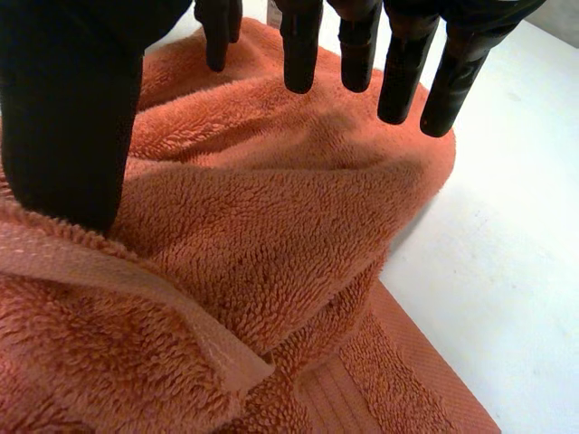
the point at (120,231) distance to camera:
4.9 inches
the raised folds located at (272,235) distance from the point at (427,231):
5.3 inches
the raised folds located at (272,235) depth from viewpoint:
5.4 inches
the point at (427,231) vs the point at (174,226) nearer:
the point at (174,226)
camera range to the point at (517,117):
14.4 inches
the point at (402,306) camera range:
7.6 inches
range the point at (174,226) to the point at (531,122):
15.4 inches
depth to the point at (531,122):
14.4 inches
